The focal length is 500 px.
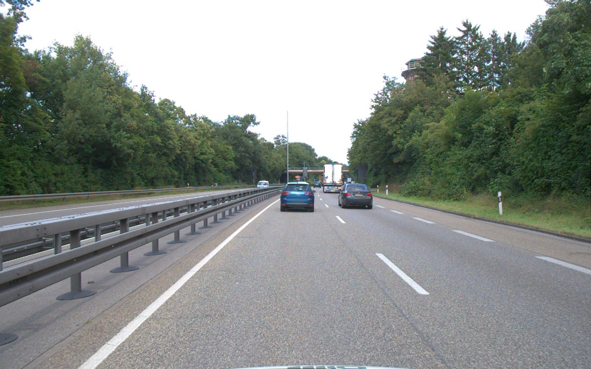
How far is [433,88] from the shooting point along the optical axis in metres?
58.3

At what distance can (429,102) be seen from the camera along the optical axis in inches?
2354

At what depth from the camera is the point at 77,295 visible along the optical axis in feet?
21.9

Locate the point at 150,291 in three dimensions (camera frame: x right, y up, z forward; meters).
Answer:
(-2.08, -1.46, 6.93)

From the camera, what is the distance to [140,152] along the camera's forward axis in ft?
175

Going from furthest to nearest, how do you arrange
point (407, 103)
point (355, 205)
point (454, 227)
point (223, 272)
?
point (407, 103), point (355, 205), point (454, 227), point (223, 272)

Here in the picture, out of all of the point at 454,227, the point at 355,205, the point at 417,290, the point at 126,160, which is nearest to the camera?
the point at 417,290

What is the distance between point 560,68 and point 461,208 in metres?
9.99

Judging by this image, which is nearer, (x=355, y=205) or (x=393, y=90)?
(x=355, y=205)

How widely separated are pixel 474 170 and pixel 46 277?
31.6m

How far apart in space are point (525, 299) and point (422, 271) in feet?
7.18

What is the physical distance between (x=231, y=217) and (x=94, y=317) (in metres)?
15.8

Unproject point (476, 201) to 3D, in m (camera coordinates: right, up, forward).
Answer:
(10.80, -1.19, 30.48)

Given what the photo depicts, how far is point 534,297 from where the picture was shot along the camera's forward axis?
6.90 metres

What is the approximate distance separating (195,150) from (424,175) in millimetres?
39917

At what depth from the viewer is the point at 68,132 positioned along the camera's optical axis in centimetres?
3921

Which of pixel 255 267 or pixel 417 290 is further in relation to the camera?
pixel 255 267

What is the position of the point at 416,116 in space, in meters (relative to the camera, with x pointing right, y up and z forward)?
(12.78, 6.84, 54.58)

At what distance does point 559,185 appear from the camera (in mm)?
22475

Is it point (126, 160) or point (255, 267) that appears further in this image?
point (126, 160)

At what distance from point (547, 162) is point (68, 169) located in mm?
35377

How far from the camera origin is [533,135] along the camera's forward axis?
957 inches

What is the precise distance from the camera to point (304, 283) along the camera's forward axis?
7.57m
